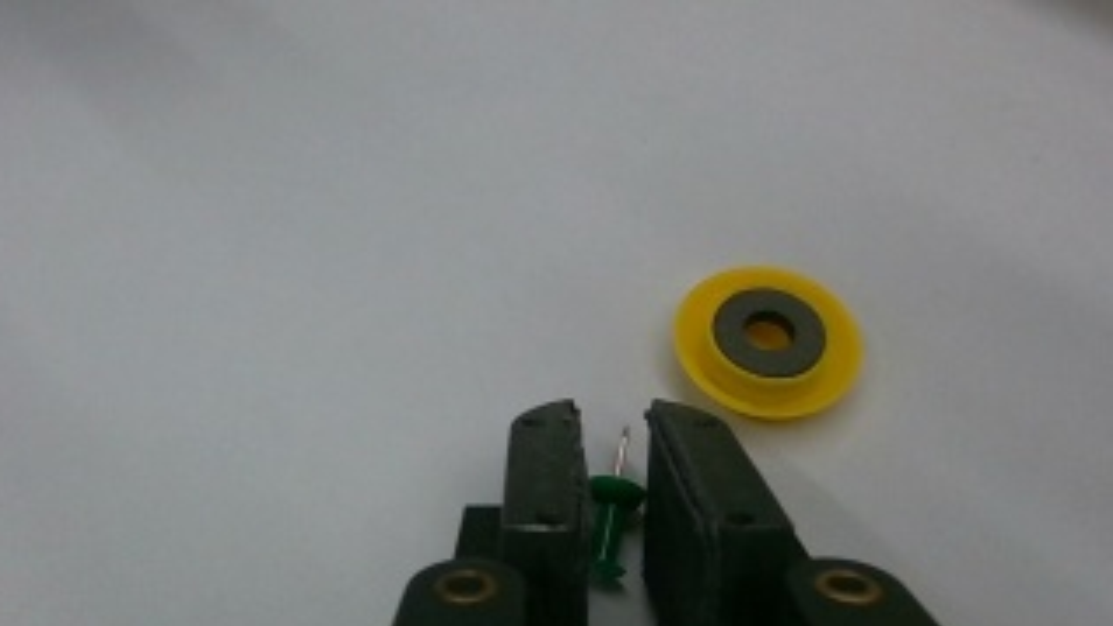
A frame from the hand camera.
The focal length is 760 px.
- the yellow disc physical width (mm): 28
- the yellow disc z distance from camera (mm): 121
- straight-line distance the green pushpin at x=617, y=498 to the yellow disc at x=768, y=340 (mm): 44
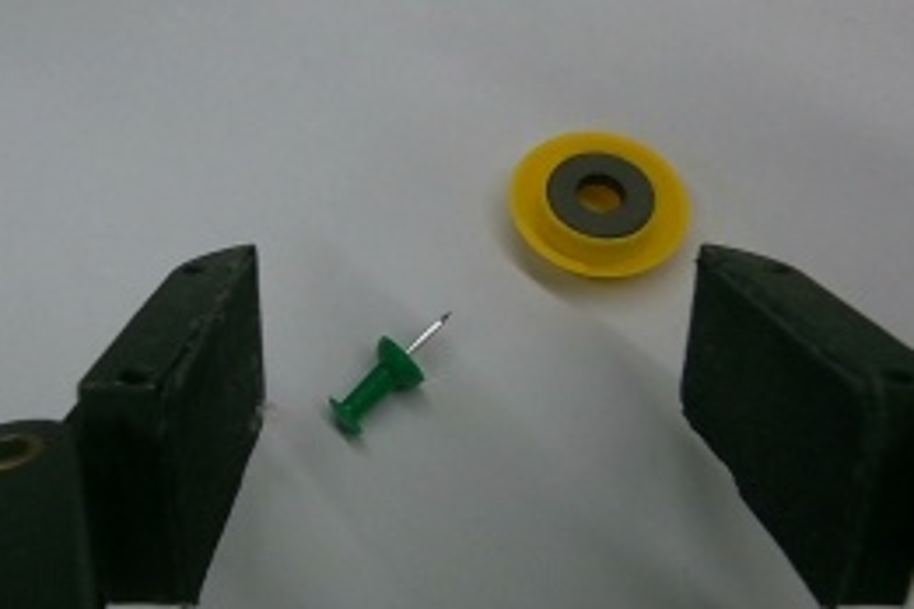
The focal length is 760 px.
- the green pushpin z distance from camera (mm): 112
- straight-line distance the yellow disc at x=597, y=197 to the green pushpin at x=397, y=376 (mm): 45
